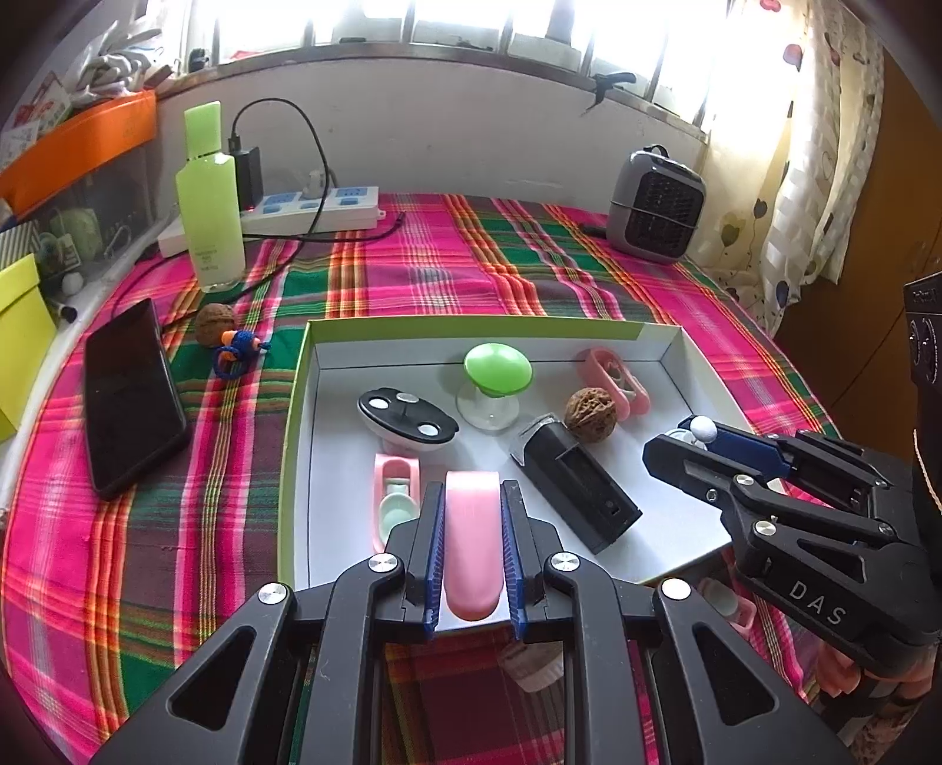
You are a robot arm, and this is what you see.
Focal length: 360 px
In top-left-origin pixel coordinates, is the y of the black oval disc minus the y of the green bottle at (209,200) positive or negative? positive
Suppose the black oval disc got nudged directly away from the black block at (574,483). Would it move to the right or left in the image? left
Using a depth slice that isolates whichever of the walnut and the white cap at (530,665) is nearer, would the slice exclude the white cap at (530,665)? no
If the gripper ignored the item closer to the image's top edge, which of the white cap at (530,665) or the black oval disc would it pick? the white cap
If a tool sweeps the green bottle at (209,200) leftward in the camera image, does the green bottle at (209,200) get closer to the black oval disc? no
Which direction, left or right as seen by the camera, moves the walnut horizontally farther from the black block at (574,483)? left
